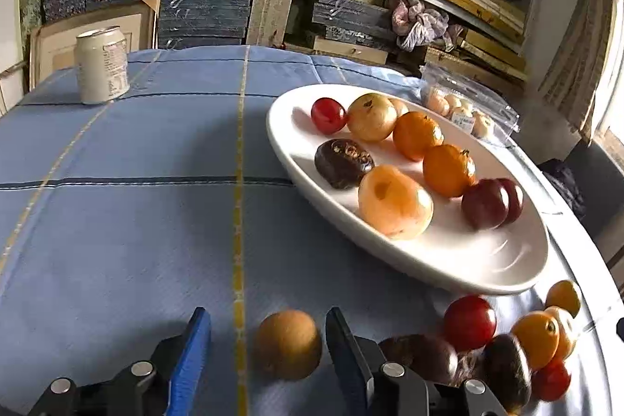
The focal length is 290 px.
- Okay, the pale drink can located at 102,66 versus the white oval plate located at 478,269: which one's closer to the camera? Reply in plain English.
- It looks like the white oval plate is nearer.
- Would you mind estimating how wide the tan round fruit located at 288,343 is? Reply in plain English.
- 1.1 inches
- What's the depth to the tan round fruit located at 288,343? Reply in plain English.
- Maybe 4.0 inches.
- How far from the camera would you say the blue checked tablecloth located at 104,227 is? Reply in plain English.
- It's 6.1 inches away.
